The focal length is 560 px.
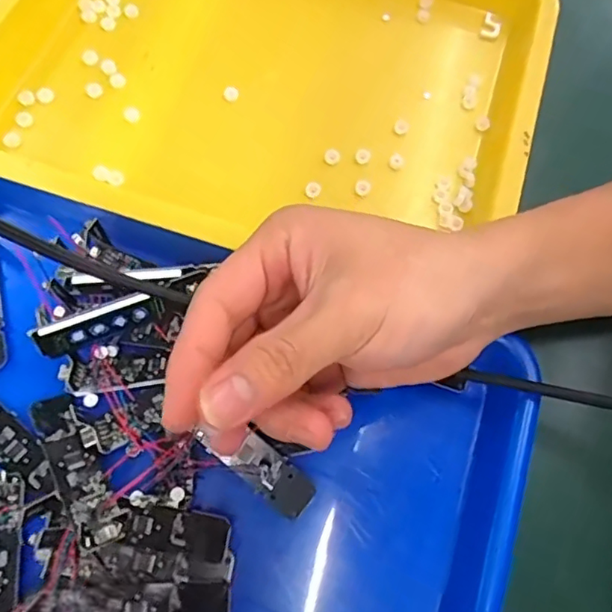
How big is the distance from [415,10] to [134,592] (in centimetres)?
37.7

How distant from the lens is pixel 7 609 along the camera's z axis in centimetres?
25.8

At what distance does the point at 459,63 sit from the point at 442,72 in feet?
0.046

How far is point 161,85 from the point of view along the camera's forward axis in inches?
13.71

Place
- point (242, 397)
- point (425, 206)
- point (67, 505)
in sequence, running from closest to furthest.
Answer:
1. point (242, 397)
2. point (67, 505)
3. point (425, 206)

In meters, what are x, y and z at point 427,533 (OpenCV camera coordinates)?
(0.058, 0.105, 0.271)

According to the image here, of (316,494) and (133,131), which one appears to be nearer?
(316,494)

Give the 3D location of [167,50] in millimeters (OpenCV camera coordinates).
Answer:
(-89, -168, 360)

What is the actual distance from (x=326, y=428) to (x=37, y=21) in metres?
0.328

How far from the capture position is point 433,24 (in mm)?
364

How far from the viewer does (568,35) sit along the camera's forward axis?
47.1cm

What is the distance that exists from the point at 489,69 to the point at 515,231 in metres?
0.180

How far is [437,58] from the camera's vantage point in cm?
35.8

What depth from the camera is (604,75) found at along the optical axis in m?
0.512

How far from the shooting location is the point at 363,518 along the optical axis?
27.3cm

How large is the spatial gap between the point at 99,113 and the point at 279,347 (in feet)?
0.775

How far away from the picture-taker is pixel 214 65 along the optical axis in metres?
0.354

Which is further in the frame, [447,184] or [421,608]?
[447,184]

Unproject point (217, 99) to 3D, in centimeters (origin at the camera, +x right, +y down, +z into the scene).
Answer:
(-5.5, -13.0, 34.4)

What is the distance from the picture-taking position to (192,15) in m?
0.367

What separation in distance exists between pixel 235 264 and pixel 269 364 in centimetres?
3.8

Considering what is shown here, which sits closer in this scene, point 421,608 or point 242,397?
point 242,397

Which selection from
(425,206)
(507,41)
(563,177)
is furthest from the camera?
(563,177)
